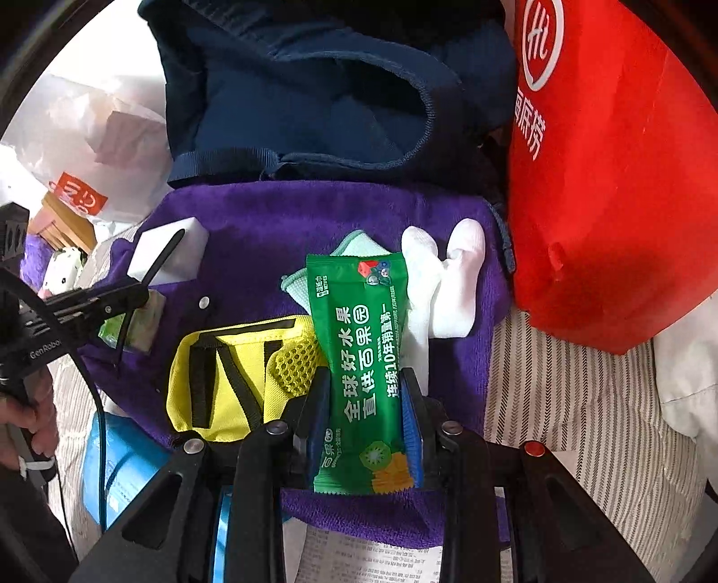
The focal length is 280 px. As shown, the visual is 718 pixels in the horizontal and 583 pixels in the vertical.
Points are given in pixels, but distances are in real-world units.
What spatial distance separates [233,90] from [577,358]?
0.40 metres

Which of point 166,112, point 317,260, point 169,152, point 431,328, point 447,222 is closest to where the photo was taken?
point 431,328

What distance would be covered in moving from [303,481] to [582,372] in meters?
0.18

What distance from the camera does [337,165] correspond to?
166mm

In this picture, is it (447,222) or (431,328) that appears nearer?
(431,328)

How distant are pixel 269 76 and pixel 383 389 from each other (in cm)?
29.2

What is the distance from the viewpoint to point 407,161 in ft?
0.42

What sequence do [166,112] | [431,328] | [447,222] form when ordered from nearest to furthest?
[431,328] < [447,222] < [166,112]

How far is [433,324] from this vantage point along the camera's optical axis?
0.12m

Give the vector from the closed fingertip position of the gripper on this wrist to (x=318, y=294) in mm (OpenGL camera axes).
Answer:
(-24, 42, -8)

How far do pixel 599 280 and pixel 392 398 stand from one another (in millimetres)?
110

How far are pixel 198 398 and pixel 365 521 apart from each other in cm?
11.2

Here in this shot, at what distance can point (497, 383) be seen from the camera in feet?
0.49

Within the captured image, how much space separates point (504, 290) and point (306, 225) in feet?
0.51

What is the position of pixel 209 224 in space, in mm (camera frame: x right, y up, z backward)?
(-153, 81, -234)

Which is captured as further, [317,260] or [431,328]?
[317,260]

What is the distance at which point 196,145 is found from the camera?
0.778 ft

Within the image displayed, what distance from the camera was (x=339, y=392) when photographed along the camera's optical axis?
11.5cm

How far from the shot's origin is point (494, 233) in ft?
0.51

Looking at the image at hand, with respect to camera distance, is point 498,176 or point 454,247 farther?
point 498,176

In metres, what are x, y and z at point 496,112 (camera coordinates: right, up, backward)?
(0.100, 0.147, -0.154)

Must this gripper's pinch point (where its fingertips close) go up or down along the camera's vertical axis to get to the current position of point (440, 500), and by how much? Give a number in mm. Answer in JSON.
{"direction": "down", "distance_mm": 48}

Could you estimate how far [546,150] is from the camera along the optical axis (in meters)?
0.10

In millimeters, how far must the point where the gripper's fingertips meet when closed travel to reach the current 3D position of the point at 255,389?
59

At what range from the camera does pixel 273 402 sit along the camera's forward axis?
0.11 m

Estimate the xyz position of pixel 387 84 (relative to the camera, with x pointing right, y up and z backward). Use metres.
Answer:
(0.017, 0.163, -0.155)

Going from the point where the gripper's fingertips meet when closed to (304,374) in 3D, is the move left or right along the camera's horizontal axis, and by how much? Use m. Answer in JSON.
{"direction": "left", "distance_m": 0.028}
